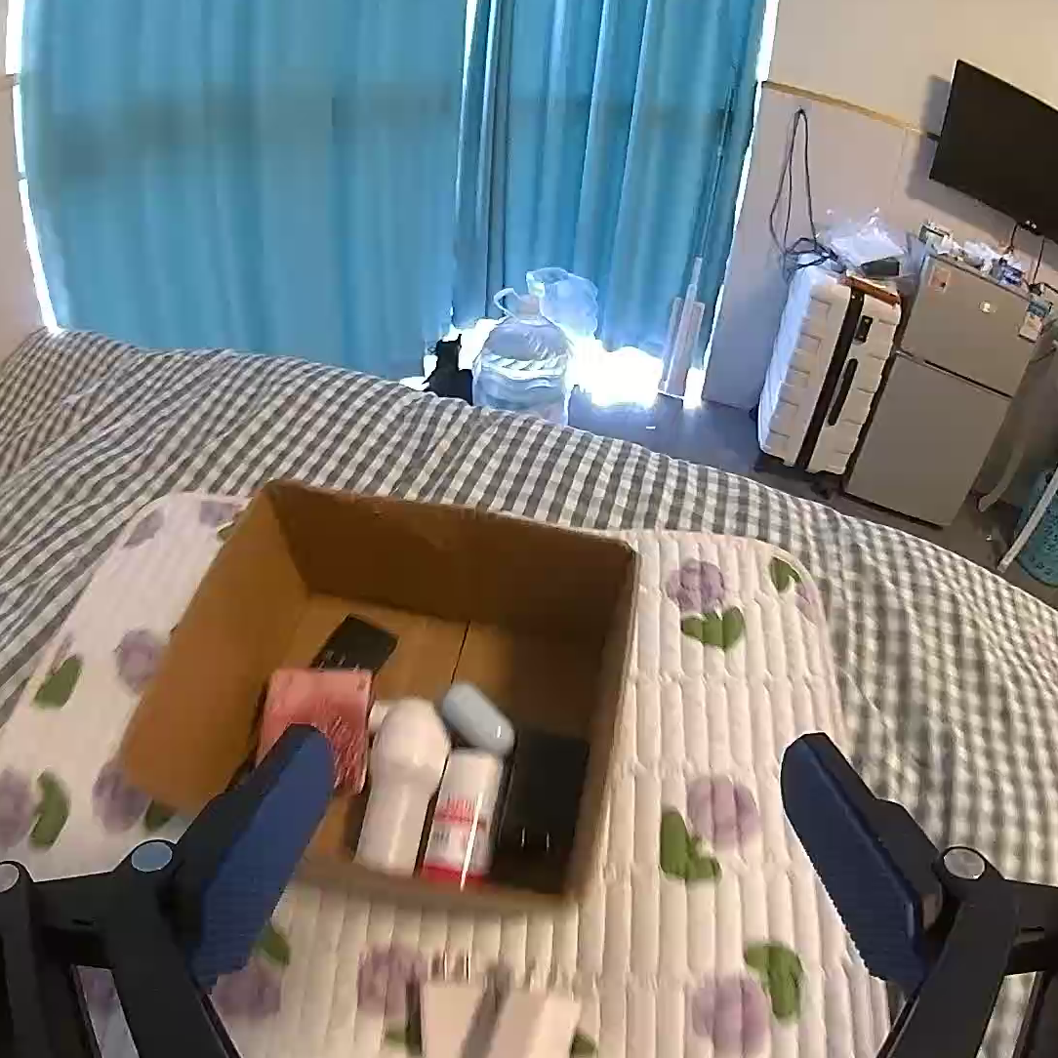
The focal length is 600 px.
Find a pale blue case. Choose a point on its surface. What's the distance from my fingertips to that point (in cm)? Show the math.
Where the fingertips would meet: at (564, 730), depth: about 12.9 cm
Pale blue case: at (478, 716), depth: about 30.5 cm
Ahead = object depth - fingertip depth = 30.5 - 12.9 = 17.6 cm
Right of the fingertips: about -4.3 cm
Down from the fingertips: about 4.3 cm
Straight-line distance = sqrt(ahead^2 + right^2 + down^2) = sqrt(17.6^2 + (-4.3)^2 + 4.3^2) = 18.6 cm
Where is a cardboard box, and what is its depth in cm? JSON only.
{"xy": [220, 633], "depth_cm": 28.3}
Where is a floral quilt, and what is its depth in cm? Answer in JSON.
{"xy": [717, 887], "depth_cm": 28.0}
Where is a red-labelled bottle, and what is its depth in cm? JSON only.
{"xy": [464, 814], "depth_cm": 27.7}
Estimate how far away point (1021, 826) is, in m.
0.255
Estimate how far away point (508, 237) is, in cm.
185.8
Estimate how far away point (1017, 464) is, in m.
1.549
